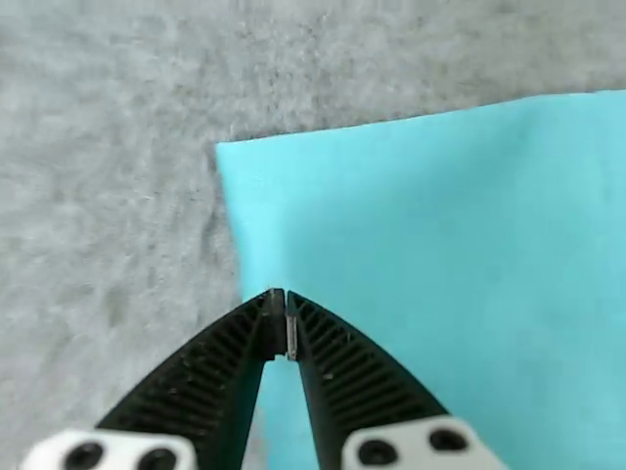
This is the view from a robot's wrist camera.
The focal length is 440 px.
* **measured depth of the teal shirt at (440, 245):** 6.6 in.
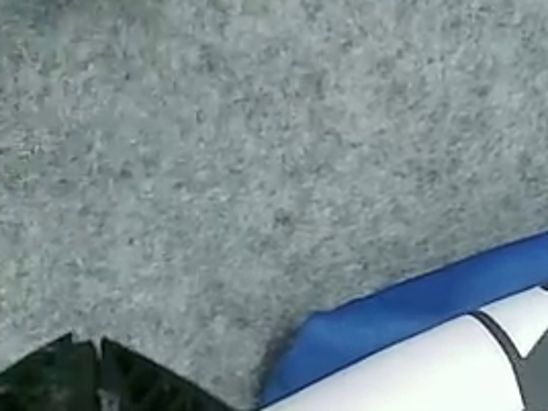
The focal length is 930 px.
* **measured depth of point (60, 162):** 8.8 in.
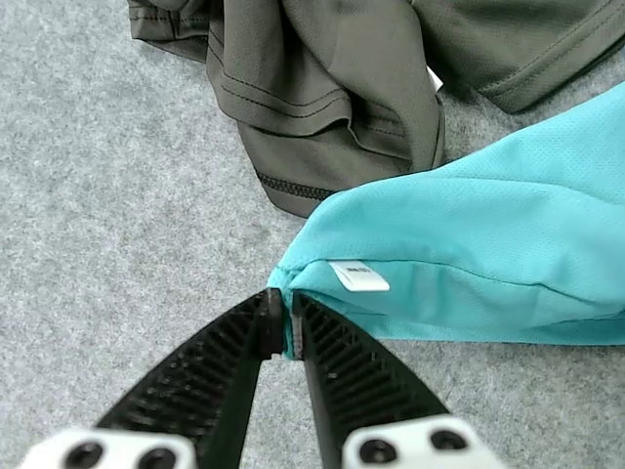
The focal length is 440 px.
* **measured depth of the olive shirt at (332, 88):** 8.7 in.
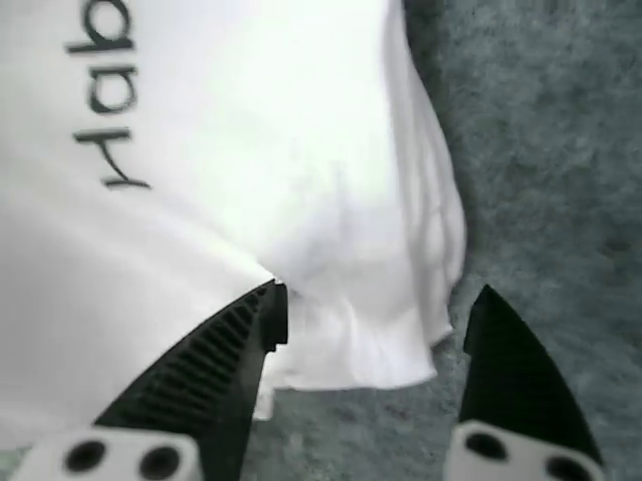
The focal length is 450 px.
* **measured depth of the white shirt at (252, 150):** 5.4 in.
